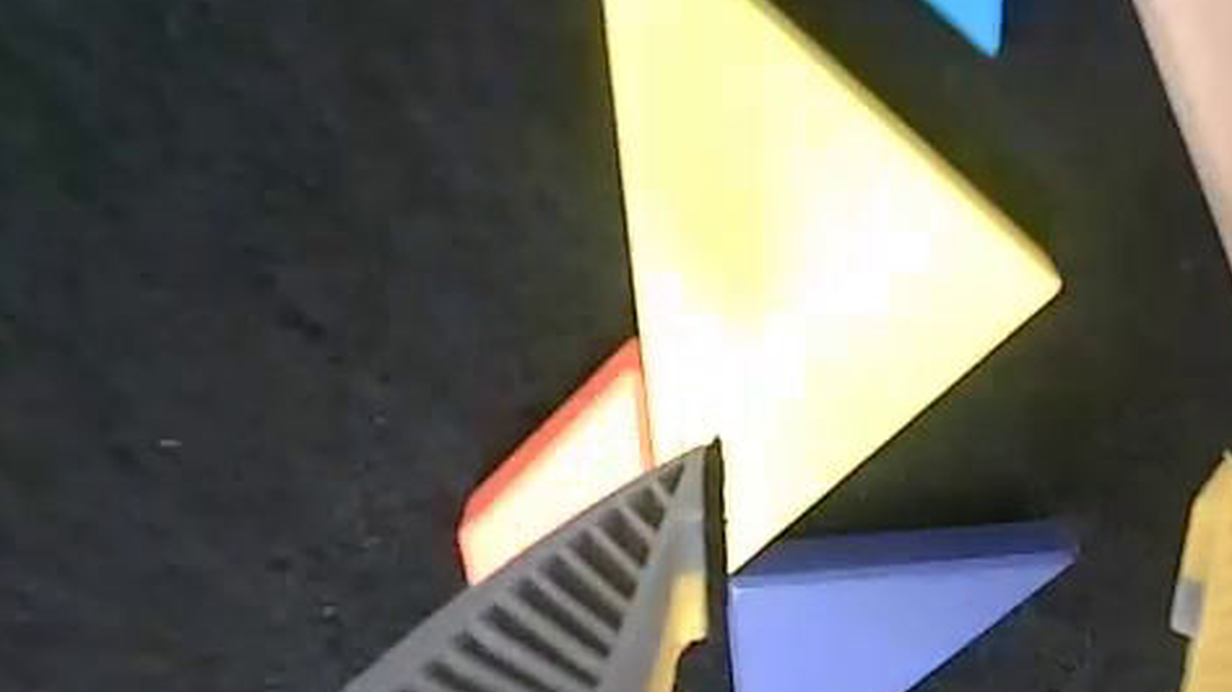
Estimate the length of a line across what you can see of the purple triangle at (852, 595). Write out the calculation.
Real span: about 2.5 cm
Edges: (810, 540), (918, 680)
Apparent span = sqrt((918 - 810)^2 + (680 - 540)^2) = 177 px
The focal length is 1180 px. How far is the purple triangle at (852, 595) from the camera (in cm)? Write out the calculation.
Depth = focal length * real span / apparent span = 1180 * 2.5 / 177 = 16.7 cm
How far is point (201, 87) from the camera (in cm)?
12.2
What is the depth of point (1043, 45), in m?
0.125
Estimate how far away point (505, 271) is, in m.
0.135
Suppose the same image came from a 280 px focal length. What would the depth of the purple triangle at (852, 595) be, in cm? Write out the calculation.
Depth = focal length * real span / apparent span = 280 * 2.5 / 177 = 4.0 cm
